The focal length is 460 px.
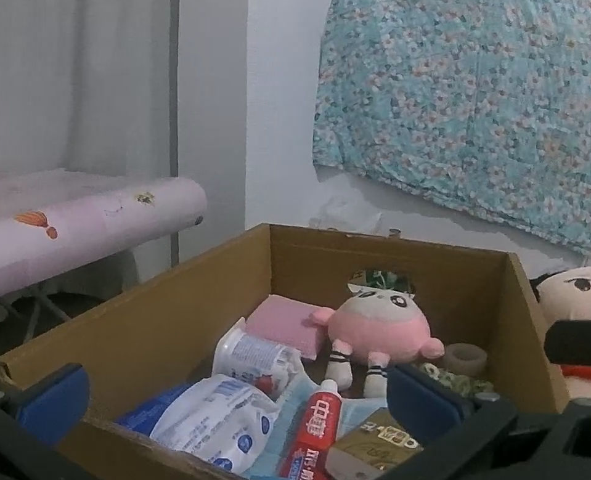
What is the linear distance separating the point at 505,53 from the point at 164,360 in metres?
1.748

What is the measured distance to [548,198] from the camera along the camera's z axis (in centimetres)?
159.2

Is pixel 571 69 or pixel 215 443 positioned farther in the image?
pixel 571 69

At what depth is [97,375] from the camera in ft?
0.936

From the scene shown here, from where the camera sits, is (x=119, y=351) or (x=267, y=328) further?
(x=267, y=328)

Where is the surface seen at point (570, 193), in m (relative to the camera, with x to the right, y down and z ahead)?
(1.072, -0.186, 1.530)

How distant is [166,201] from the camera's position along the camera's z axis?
39.02 inches

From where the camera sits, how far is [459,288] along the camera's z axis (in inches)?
17.55

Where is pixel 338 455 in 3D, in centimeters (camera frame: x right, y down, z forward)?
(3.1, 13.9, 27.2)

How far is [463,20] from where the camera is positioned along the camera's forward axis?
64.09 inches

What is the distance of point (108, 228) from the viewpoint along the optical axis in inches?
32.48

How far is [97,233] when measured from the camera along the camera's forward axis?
80.0 centimetres

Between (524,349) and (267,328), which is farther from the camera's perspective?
(267,328)

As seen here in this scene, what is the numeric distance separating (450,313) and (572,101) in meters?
1.472

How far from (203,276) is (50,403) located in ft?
1.038

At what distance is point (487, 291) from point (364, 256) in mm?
137

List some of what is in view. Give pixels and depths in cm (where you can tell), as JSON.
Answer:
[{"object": "open cardboard box", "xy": [136, 326], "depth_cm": 33.1}, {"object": "teal floral cloth", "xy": [481, 86]}, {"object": "gold-brown carton", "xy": [381, 446], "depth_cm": 27.5}, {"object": "pink plush toy", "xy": [376, 326], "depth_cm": 39.3}, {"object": "folded pink cloth", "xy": [283, 324], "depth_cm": 46.2}]

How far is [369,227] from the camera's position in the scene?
219.9 centimetres
